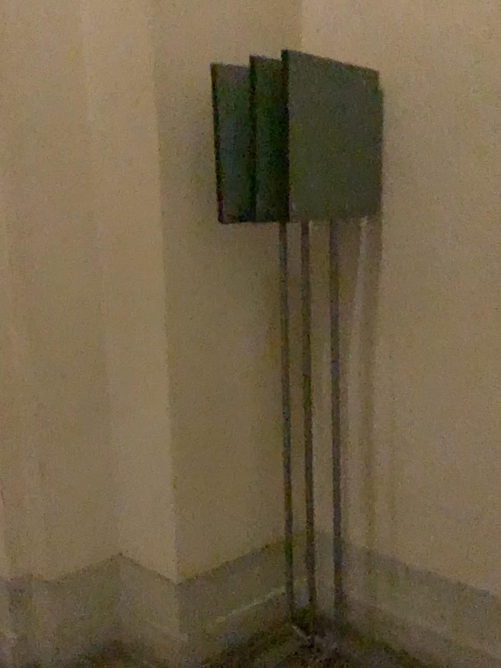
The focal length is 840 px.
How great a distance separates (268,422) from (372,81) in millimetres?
1103

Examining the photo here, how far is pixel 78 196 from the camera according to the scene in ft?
8.08

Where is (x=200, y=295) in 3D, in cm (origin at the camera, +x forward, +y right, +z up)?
(249, -15, 11)

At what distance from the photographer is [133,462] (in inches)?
102

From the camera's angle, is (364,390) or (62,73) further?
(364,390)

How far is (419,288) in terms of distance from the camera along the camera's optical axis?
8.06 ft

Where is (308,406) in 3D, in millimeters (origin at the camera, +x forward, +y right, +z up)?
(2782, 192, -243)

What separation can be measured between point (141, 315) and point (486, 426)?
1.04 meters

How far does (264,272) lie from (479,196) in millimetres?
701

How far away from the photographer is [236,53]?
2.46 meters

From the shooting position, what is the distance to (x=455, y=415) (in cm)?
243

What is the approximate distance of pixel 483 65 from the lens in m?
2.21

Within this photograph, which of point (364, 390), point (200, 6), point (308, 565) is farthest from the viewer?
point (308, 565)

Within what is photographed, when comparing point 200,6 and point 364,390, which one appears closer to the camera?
point 200,6

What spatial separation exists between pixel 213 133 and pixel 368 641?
1696 mm

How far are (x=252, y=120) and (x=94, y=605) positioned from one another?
155 centimetres

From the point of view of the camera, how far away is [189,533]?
2.56 meters

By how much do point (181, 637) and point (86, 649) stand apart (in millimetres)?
321

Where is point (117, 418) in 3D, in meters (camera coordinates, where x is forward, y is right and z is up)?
(2.58, -0.41, -0.26)

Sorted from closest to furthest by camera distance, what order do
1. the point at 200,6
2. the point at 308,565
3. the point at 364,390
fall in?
the point at 200,6 < the point at 364,390 < the point at 308,565

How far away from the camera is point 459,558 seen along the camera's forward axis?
2.48m

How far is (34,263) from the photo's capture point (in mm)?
2457
